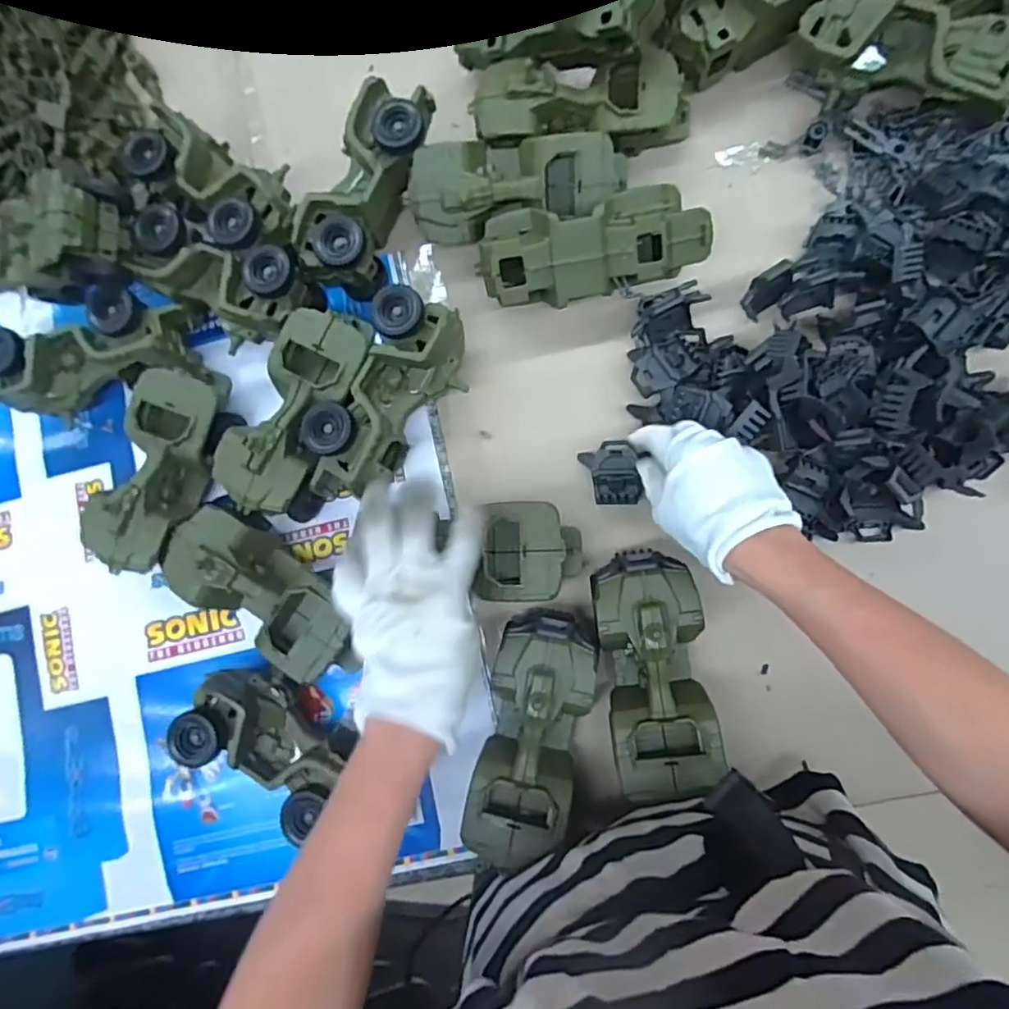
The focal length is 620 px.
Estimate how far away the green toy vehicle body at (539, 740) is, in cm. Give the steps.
Opposite edges: (555, 609), (504, 872)
Physical span ≈ 21.6 cm
Span in the image = √((555 − 504)² + (872 − 609)²) = 268 px
Depth = focal length × physical span / span in the image = 620 × 21.6 / 268 = 50.0 cm
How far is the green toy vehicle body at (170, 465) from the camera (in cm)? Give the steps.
Opposite edges: (196, 377), (115, 571)
Physical span ≈ 18.4 cm
Span in the image = √((196 − 115)² + (571 − 377)²) = 210 px
Depth = focal length × physical span / span in the image = 620 × 18.4 / 210 = 54.3 cm
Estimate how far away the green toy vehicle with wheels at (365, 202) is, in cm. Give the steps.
Opposite edges: (384, 81), (325, 286)
Physical span ≈ 19.5 cm
Span in the image = √((384 − 325)² + (286 − 81)²) = 213 px
Depth = focal length × physical span / span in the image = 620 × 19.5 / 213 = 56.8 cm
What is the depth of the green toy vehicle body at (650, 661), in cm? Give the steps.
Opposite edges: (634, 549), (678, 800)
Physical span ≈ 20.3 cm
Span in the image = √((678 − 634)² + (800 − 549)²) = 255 px
Depth = focal length × physical span / span in the image = 620 × 20.3 / 255 = 49.4 cm
